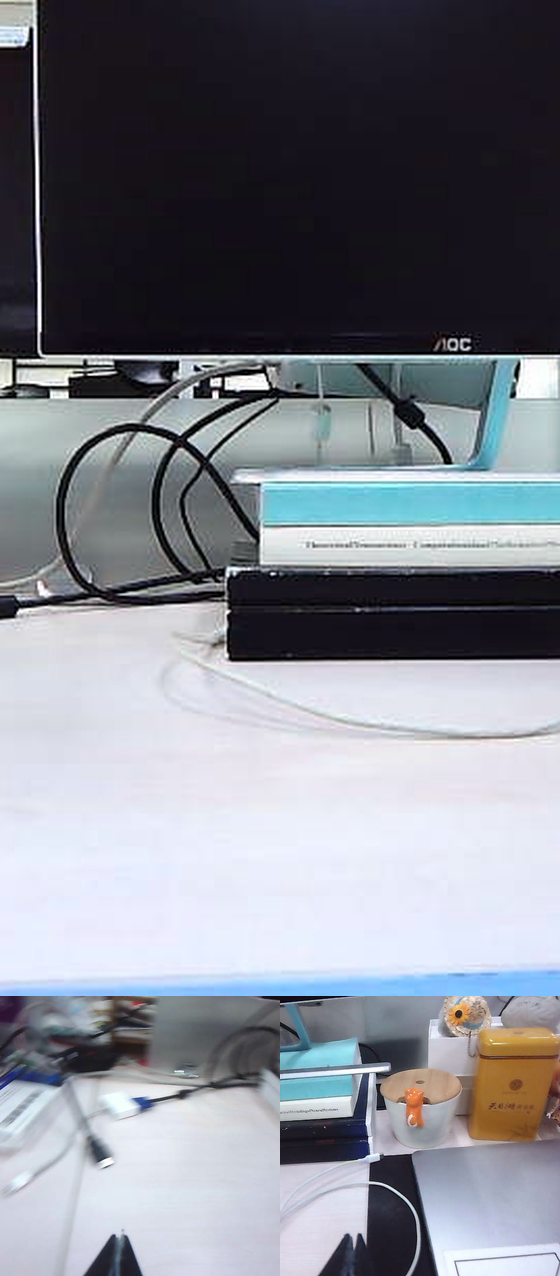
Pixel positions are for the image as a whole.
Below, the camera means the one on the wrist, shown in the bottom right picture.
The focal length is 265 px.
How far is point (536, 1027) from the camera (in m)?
0.327
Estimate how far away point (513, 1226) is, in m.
0.227
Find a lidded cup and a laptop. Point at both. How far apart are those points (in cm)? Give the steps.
Lidded cup: pixel (421, 1115), depth: about 31.3 cm
Laptop: pixel (489, 1195), depth: about 25.7 cm
Difference across the image: about 9.8 cm
Depth difference = 31.3 - 25.7 = 5.6 cm
Straight-line distance = sqrt(difference across the image^2 + depth difference^2) = sqrt(9.8^2 + 5.6^2) = 11.3 cm
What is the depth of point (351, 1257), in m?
0.082
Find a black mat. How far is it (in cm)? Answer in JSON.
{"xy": [389, 1172], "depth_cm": 32.4}
